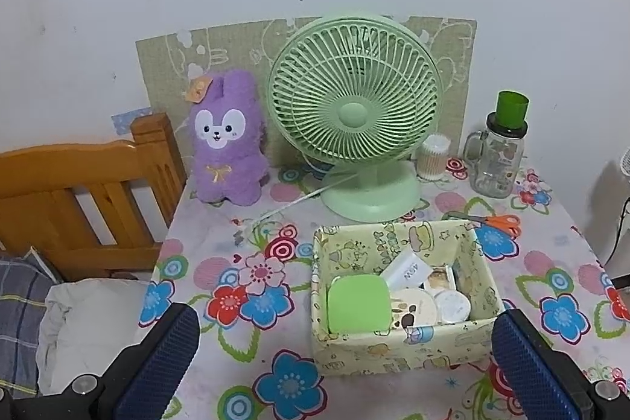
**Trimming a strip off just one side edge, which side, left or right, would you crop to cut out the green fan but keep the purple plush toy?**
right

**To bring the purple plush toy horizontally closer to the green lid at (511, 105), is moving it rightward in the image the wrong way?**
no

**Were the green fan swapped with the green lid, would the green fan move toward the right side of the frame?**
yes

